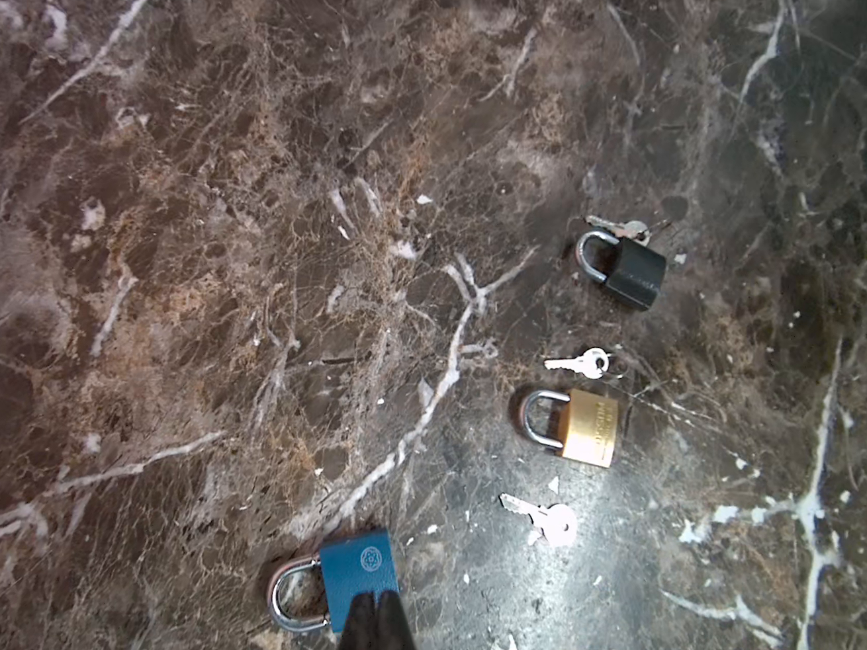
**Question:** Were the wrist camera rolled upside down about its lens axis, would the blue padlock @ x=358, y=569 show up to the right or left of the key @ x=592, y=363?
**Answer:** right

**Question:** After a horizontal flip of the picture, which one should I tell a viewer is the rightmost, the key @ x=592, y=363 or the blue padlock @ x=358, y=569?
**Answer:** the blue padlock

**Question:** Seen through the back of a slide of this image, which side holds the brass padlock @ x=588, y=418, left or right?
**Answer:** left

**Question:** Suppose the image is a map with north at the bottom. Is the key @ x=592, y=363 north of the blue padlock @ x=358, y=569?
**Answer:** no

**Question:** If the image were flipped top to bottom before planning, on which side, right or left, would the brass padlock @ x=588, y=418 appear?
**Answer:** right

